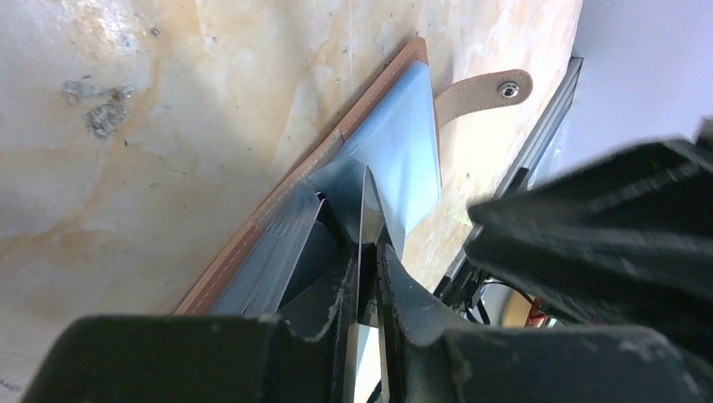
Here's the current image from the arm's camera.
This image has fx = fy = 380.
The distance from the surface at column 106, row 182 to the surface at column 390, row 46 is 10.8cm.
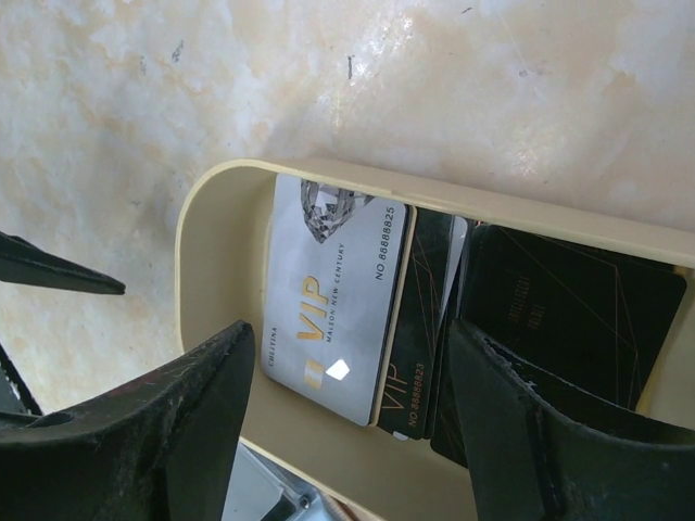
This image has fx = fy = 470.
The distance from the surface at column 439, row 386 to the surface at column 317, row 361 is 4.8cm.
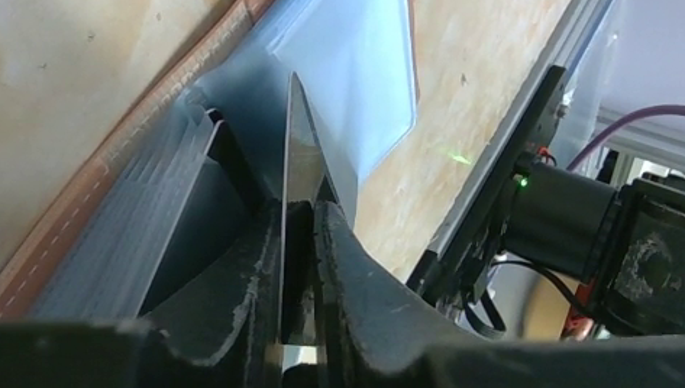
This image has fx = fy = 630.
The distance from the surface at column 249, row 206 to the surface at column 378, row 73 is 6.1cm.
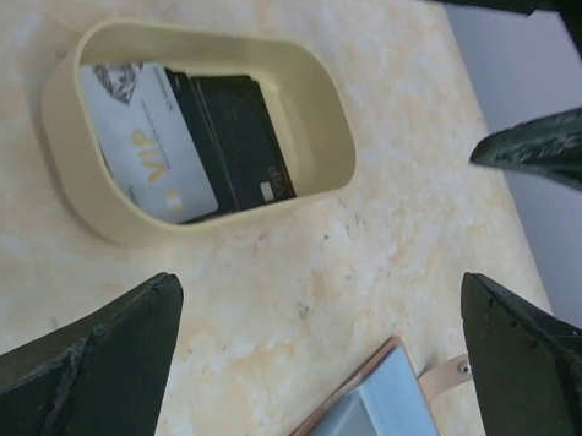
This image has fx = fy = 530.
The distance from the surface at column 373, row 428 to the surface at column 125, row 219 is 20.8cm.
